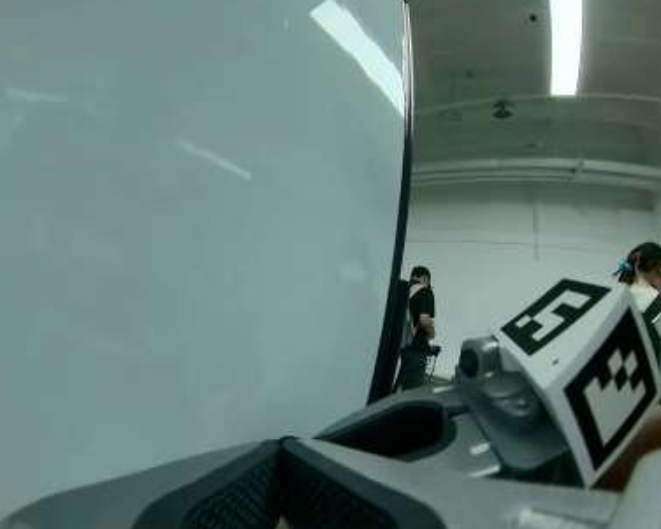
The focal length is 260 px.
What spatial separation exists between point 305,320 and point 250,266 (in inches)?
2.62

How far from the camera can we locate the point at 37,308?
0.06 meters

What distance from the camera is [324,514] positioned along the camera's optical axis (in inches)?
2.51

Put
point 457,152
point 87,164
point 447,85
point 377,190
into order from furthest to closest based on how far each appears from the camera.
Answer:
point 457,152, point 447,85, point 377,190, point 87,164

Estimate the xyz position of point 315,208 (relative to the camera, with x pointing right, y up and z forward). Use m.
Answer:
(-0.011, 0.043, 0.204)

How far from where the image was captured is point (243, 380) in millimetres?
151

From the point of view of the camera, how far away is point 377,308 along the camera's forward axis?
0.952 ft

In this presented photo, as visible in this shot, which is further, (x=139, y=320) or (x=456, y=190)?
(x=456, y=190)

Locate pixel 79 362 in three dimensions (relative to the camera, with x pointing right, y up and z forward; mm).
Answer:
(-105, -40, 76)

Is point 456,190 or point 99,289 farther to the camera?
point 456,190

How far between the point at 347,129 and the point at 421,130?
107.62 inches

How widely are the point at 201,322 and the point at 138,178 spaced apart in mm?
80

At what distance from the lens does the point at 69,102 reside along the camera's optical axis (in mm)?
71

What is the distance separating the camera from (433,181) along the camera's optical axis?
283.7 cm

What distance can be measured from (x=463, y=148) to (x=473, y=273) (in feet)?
3.96

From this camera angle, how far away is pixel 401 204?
13.11 inches

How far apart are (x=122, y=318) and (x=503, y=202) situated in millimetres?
3153

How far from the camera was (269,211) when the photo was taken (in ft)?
0.55

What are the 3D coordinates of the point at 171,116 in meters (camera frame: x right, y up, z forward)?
(-0.074, 0.077, 0.110)

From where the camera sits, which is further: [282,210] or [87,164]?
[282,210]

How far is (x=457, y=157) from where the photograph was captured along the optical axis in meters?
2.61

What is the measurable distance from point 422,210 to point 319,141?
287.9cm

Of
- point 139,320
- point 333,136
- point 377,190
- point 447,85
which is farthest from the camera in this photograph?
point 447,85
